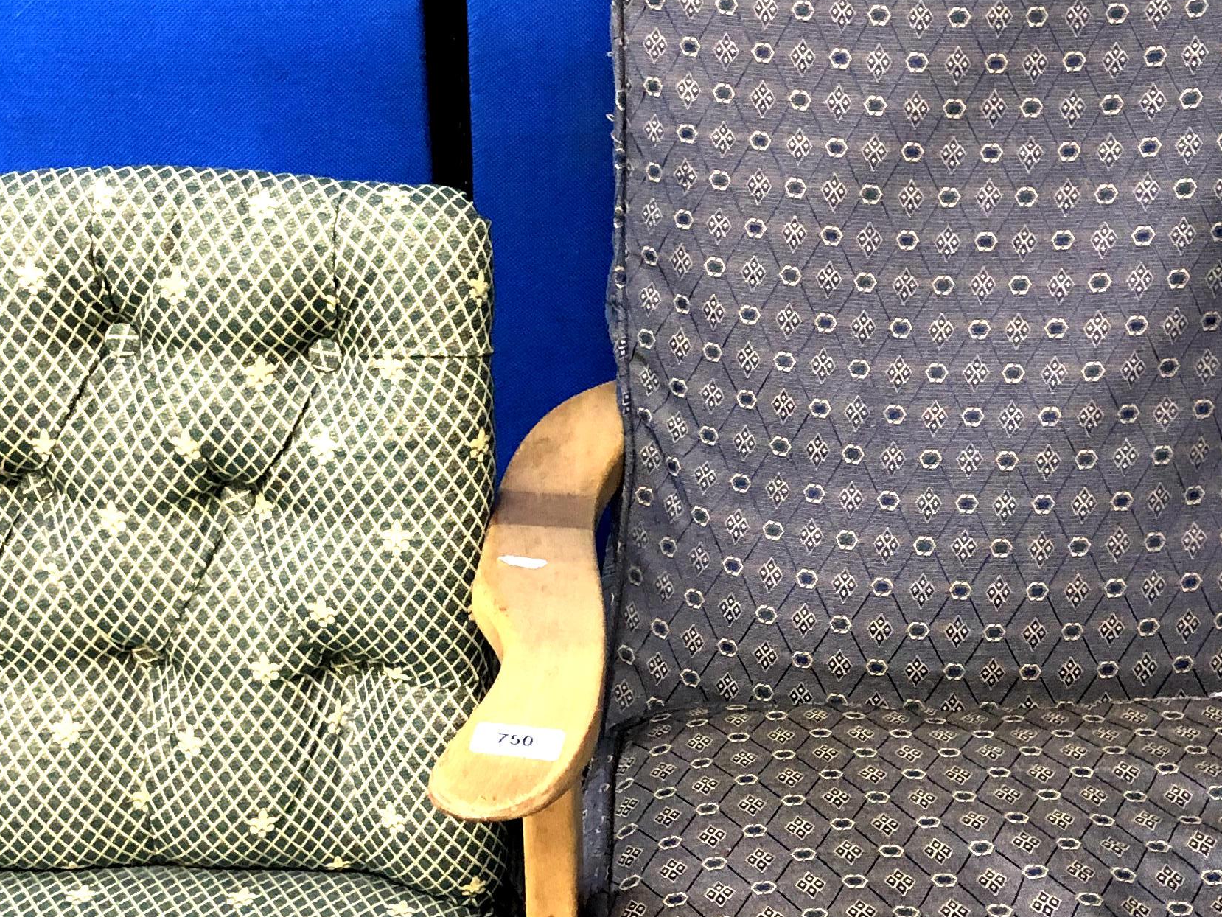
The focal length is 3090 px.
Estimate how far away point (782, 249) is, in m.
1.667
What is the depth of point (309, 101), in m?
1.886
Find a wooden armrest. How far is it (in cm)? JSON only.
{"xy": [541, 618], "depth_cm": 150.8}
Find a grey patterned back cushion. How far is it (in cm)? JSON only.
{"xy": [1028, 96], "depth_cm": 164.6}
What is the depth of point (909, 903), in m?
1.507
